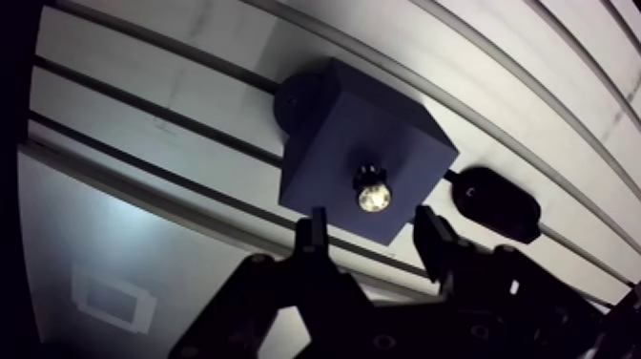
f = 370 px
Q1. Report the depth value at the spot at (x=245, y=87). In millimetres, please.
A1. Somewhere near 238 mm.

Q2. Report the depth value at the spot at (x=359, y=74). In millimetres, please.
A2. Somewhere near 214 mm.

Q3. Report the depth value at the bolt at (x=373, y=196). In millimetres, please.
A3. Somewhere near 183 mm.

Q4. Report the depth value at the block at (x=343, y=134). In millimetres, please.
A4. Somewhere near 180 mm.

